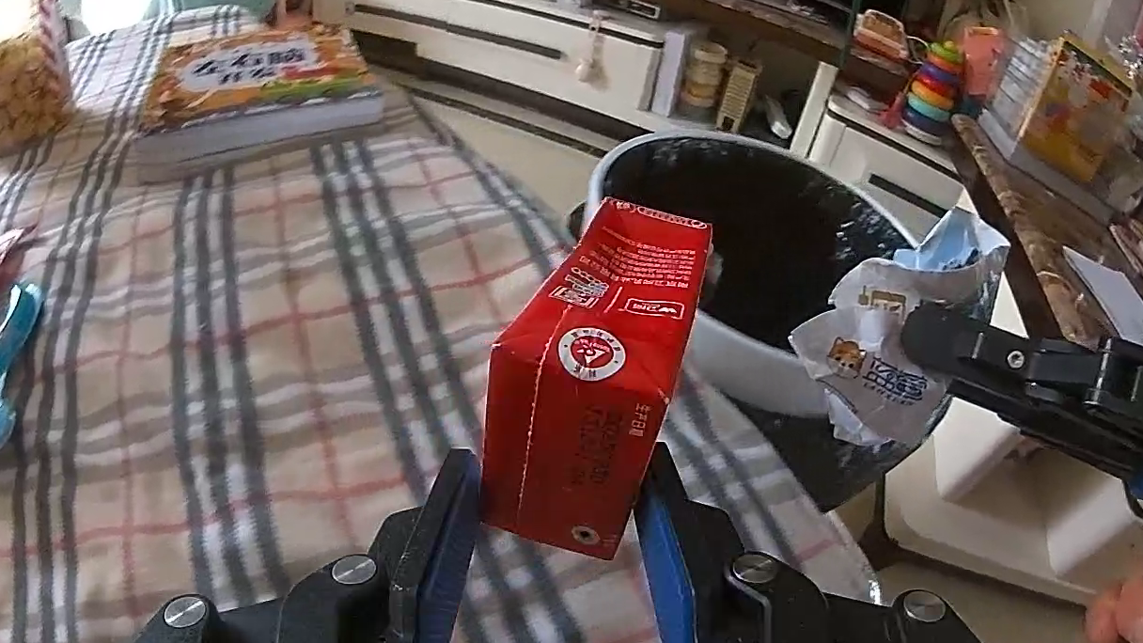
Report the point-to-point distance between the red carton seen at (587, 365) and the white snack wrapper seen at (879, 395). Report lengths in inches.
Around 4.8 inches, point to point.
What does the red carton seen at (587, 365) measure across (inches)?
1.2 inches wide.
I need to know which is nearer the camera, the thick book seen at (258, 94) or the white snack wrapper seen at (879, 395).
Should be the white snack wrapper.
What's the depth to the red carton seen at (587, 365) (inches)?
It's roughly 3.7 inches from the lens.
